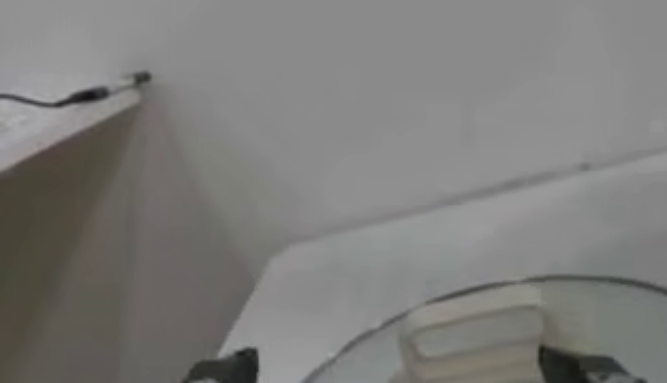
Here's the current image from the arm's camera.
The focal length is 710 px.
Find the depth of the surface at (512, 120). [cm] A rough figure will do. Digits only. 69
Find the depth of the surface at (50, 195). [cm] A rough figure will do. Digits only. 78
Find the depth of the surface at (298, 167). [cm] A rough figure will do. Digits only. 74
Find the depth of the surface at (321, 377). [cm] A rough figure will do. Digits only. 49
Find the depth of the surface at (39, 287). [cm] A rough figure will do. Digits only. 82
